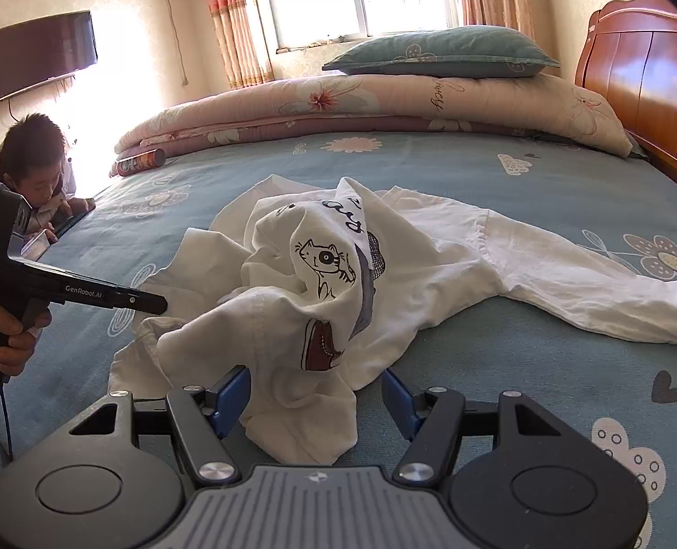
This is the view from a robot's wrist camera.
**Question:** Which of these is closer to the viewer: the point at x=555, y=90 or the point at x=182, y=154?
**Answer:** The nearer one is the point at x=555, y=90.

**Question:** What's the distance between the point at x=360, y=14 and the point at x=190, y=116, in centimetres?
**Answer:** My estimate is 180.2 cm.

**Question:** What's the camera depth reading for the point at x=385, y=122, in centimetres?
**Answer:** Roughly 88.0 cm from the viewpoint.

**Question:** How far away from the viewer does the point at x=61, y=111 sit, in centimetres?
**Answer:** Depth: 124.6 cm.

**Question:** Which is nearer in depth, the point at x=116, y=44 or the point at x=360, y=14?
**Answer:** The point at x=116, y=44 is closer.

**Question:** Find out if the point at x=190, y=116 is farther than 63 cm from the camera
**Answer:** Yes.

